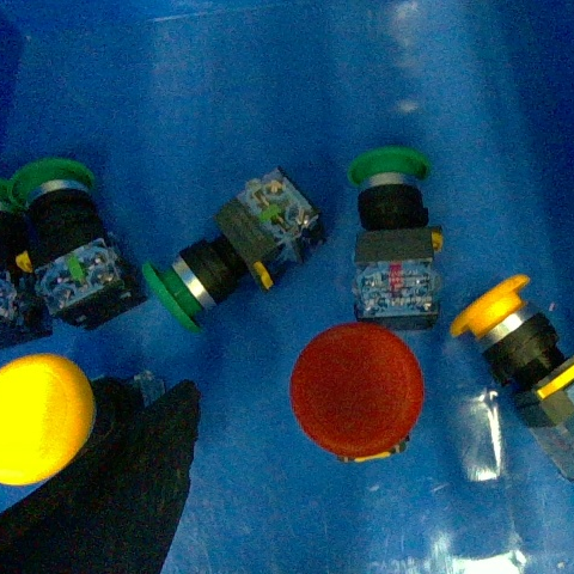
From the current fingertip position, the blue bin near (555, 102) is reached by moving 9.6cm to the right, 3.3cm up and 17.5cm forward.
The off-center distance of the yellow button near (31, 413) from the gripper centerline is 10.1cm to the left.
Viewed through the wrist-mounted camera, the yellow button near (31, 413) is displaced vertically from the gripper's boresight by 3.1cm down.
